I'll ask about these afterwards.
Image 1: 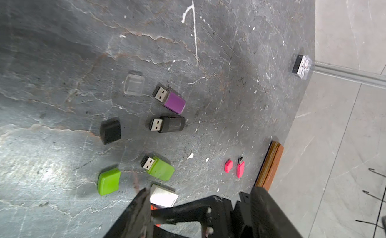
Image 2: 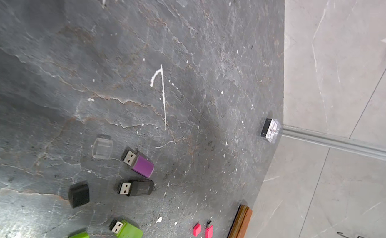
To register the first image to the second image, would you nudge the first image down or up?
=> down
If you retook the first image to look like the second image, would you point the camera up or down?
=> up
